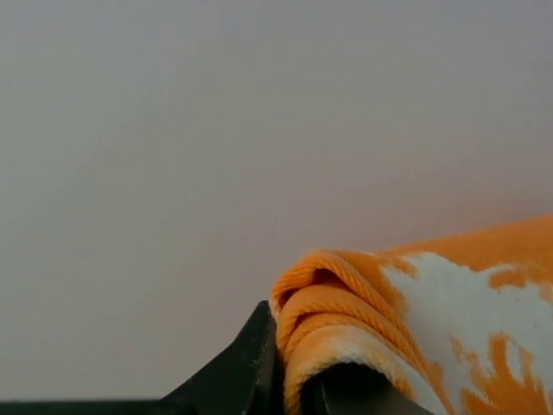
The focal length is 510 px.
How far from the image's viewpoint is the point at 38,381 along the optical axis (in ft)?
0.707

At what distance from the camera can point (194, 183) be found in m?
0.209

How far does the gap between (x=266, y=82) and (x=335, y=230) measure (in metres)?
0.068

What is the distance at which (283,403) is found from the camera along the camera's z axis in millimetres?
93

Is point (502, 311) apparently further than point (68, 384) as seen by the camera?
No

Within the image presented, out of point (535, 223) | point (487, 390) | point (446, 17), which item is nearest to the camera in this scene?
point (487, 390)

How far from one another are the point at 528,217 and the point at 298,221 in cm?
11.3

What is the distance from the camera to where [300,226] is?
22.0cm

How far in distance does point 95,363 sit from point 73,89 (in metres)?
0.114

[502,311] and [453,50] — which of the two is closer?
[502,311]

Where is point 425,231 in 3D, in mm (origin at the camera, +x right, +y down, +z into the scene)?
(68, 11, 231)

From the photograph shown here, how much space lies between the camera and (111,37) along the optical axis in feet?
0.632

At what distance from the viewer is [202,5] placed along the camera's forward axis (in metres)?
0.196

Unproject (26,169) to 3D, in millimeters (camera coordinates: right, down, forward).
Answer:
(-95, -14, 197)

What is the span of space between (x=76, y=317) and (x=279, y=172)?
4.13 inches

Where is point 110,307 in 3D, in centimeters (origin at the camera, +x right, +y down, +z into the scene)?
(-7.0, 4.2, 21.4)

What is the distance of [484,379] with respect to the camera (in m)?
0.142

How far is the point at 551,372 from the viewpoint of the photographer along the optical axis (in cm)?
15.3

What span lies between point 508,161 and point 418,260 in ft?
0.366

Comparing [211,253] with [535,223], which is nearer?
[535,223]

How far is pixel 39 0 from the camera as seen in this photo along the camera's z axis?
0.186 m

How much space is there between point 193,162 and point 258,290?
0.204 ft

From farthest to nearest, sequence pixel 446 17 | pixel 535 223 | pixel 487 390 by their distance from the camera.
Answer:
pixel 446 17 > pixel 535 223 > pixel 487 390
